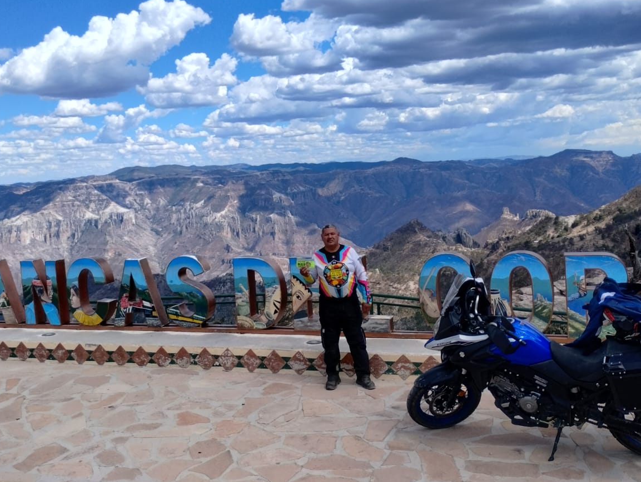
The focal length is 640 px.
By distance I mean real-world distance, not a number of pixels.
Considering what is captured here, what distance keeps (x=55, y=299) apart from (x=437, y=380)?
6398 mm

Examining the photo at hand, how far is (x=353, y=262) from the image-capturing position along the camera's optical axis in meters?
6.84

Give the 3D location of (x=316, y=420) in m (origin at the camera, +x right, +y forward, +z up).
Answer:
(-0.04, 6.17, -1.70)

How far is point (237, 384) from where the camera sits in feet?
23.8

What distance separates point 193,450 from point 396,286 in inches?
1789

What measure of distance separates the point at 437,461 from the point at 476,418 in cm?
96

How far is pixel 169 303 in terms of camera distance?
9560 millimetres

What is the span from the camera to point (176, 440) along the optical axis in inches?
226

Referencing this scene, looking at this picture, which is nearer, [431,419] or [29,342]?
[431,419]

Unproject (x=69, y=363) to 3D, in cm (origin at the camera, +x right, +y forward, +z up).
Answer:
(-329, 830, -161)

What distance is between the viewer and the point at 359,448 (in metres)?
5.50

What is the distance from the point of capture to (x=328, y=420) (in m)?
6.15

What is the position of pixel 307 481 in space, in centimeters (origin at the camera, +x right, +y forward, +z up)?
(-10, 495, -182)

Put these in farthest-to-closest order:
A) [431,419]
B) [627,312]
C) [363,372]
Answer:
[363,372], [431,419], [627,312]

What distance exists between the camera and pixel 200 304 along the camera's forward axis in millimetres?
8939

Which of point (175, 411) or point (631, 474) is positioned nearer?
point (631, 474)

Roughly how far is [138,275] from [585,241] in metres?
41.5

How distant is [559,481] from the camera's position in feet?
15.8

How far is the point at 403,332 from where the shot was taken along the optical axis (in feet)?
26.8

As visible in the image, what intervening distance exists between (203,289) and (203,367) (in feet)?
4.54

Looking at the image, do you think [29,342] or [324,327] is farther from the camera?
[29,342]

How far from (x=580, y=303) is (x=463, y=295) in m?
2.59

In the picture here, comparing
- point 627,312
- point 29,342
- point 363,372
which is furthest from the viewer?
point 29,342
